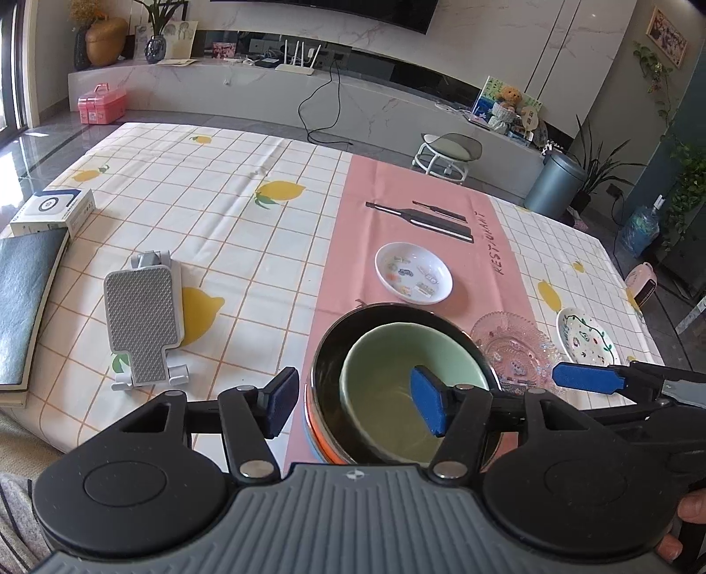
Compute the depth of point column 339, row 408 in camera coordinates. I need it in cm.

About 16.6 cm.

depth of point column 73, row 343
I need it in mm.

Point column 73, row 343 sits about 219 mm away.

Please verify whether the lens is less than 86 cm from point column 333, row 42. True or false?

False

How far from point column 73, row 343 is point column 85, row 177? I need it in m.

roughly 0.324 m

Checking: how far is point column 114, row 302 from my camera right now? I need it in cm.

Approximately 21.1 cm.

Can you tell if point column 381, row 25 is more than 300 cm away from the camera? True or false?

False

